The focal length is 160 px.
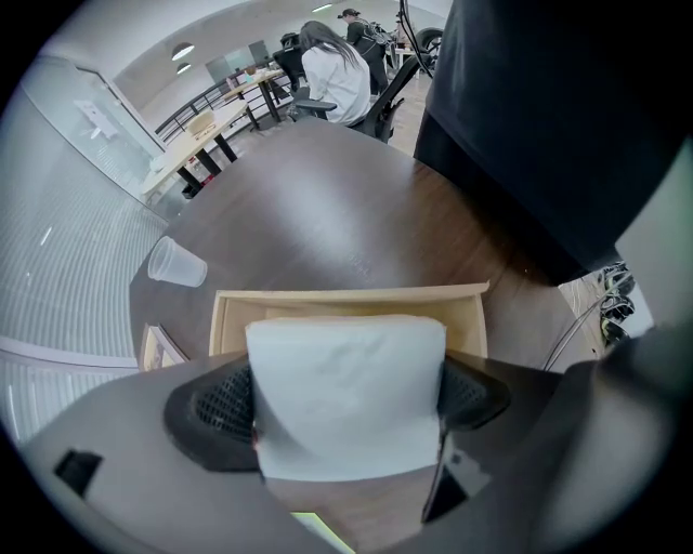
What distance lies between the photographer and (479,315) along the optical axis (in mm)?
105

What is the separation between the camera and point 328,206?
0.783 feet

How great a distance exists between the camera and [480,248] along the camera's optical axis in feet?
0.612

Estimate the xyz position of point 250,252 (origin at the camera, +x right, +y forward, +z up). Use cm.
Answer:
(-15.2, 23.5, 3.4)

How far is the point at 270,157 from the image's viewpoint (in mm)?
312

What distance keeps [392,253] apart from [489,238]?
149 millimetres

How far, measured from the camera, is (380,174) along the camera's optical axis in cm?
24.6

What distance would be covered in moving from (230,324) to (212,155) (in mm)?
3437

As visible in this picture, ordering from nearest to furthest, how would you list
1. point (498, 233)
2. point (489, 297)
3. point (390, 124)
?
1. point (489, 297)
2. point (498, 233)
3. point (390, 124)

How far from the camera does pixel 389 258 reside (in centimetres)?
20.1

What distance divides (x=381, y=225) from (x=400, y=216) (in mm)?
30

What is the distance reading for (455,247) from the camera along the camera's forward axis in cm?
19.2

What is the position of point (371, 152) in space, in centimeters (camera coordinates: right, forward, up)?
(4.6, 26.7, 23.3)

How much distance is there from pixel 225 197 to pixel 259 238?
0.179 metres

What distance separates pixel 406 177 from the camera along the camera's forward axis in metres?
0.237

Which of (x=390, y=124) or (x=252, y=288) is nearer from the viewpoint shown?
(x=252, y=288)

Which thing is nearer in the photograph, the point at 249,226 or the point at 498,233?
the point at 498,233
